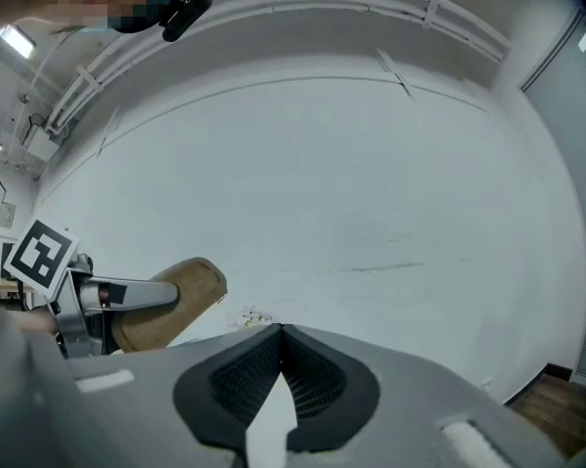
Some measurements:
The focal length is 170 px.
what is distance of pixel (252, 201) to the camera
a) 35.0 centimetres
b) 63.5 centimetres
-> b) 63.5 centimetres
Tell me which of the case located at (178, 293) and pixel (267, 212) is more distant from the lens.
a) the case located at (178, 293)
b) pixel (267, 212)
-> b) pixel (267, 212)
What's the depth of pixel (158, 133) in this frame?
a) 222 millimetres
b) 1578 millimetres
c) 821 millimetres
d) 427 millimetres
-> c) 821 millimetres
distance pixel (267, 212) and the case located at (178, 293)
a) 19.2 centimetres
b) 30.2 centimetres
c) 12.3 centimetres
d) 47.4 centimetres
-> d) 47.4 centimetres
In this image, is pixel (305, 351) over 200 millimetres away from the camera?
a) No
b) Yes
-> a) No
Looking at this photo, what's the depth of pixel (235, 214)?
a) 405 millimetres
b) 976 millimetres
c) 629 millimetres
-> c) 629 millimetres
